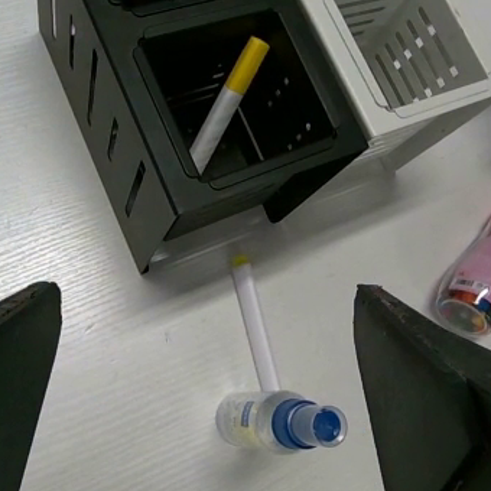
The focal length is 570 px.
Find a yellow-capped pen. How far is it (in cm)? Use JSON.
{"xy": [253, 55], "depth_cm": 30.3}
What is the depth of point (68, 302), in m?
0.350
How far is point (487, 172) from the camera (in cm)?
46.6
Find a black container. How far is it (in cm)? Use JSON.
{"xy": [143, 58], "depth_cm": 26.2}
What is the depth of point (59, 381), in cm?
33.6
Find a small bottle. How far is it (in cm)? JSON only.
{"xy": [279, 422], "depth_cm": 26.4}
